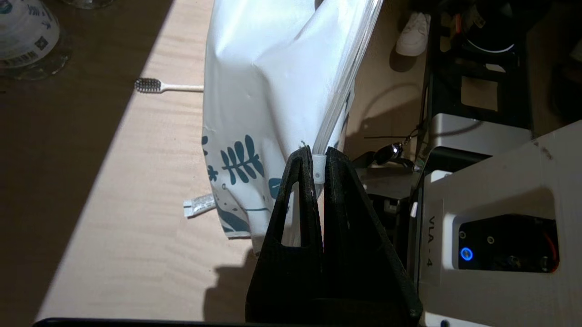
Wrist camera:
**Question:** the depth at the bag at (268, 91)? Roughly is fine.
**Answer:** approx. 14 cm

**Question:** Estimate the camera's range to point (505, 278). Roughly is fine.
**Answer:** approx. 23 cm

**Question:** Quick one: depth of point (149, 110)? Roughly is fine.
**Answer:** approx. 27 cm

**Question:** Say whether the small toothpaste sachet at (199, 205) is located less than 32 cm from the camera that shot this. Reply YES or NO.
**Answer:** YES

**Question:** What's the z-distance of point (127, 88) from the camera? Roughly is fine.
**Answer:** approx. 27 cm

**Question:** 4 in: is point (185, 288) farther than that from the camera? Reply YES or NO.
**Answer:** YES

